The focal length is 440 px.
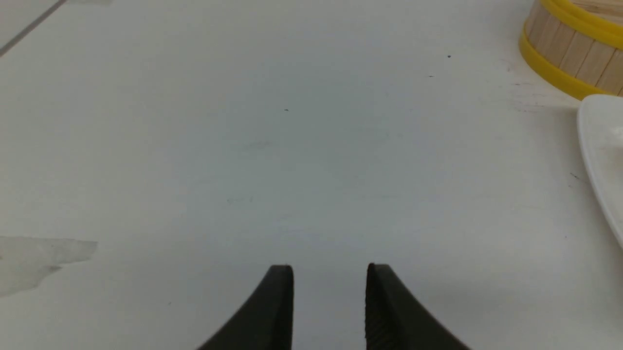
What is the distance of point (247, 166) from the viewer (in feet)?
1.061

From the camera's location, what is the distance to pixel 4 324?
22.6 cm

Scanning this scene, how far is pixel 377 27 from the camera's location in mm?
505

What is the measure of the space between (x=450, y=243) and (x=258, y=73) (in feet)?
0.804

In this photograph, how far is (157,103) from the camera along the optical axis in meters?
0.377

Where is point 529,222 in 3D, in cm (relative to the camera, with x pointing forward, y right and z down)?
(29.6, 14.4, 2.8)

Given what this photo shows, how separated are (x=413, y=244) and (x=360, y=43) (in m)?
0.275

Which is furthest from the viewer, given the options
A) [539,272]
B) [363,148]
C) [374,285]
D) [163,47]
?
[163,47]

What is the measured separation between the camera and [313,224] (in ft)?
0.937

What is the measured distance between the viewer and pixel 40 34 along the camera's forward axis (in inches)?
17.96

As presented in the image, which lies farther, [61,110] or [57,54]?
[57,54]

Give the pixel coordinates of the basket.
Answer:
(569, 54)

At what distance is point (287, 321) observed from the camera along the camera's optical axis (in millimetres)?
104

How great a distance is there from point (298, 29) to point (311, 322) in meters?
0.356

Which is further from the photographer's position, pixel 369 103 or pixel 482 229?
pixel 369 103

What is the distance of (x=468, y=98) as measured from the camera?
406mm

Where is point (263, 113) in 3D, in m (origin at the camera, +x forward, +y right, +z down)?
(0.374, -0.044, -0.057)

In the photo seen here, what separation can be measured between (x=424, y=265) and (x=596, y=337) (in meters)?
0.096
